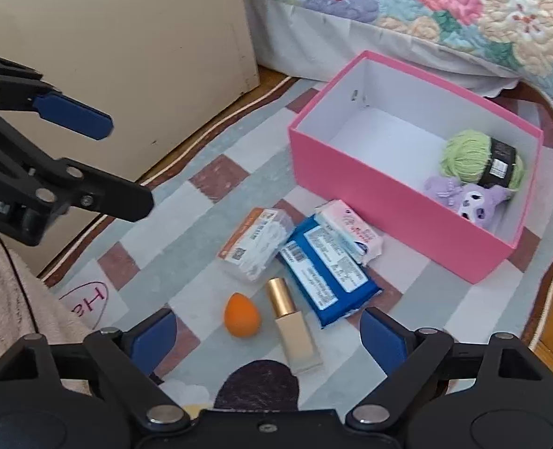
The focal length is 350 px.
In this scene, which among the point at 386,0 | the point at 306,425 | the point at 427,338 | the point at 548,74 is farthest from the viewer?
the point at 386,0

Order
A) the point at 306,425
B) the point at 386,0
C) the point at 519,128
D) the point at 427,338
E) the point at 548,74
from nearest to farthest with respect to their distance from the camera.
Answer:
the point at 306,425, the point at 427,338, the point at 548,74, the point at 519,128, the point at 386,0

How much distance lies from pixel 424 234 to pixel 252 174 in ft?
0.821

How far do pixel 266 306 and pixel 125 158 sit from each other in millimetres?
298

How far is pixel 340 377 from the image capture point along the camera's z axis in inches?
13.62

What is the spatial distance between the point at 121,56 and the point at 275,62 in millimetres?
303

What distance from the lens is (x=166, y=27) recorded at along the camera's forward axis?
0.393 m

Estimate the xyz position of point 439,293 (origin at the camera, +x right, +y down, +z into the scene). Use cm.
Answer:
(19.4, 8.1, 37.8)

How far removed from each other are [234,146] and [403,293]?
32.5 centimetres

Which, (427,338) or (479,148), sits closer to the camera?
(427,338)

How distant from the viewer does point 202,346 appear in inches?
14.87

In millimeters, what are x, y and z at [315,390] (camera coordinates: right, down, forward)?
(42, 178, 342)

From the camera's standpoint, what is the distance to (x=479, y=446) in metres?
0.043

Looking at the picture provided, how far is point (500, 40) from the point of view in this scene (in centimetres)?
34.0

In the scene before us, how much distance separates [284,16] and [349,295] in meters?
0.457

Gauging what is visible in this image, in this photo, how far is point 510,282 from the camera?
370 mm

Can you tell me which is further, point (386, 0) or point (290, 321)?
point (386, 0)

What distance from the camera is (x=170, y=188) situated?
0.498 metres

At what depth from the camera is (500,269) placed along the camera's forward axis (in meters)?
0.381

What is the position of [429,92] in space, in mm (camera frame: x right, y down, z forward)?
(217, -188, 435)

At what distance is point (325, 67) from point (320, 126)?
6.57 inches

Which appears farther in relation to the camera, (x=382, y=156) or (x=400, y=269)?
(x=382, y=156)

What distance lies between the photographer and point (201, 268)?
0.428m
